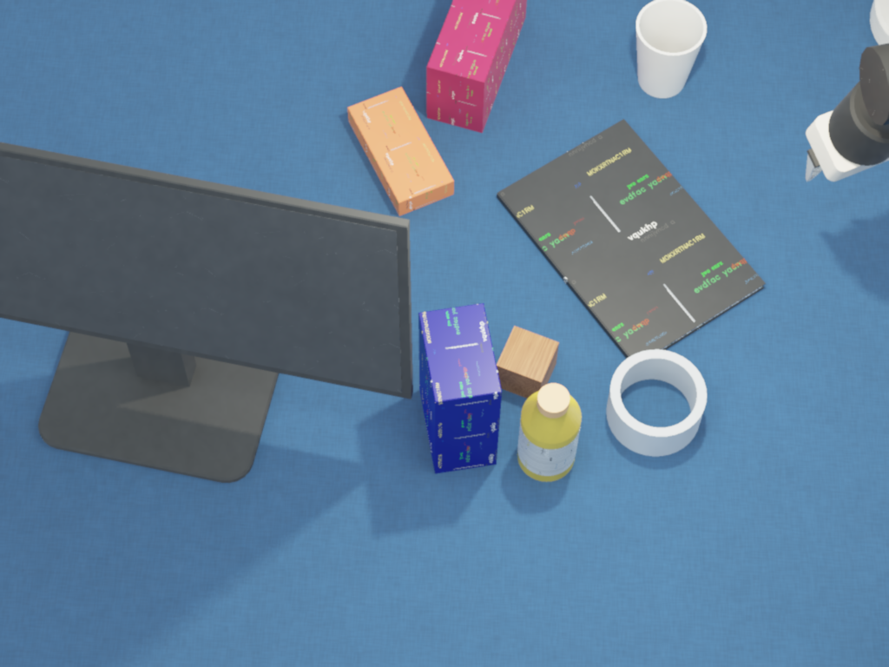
* **less depth (the box at 400,151 vs the surface at 430,351):** surface at 430,351
* **depth of the cup at 671,37 (meters):** 2.04
* **the surface at 47,340-the surface at 239,229 closer to camera:** surface at 239,229
* **the book at 630,241 z distance from camera (meters):** 1.96
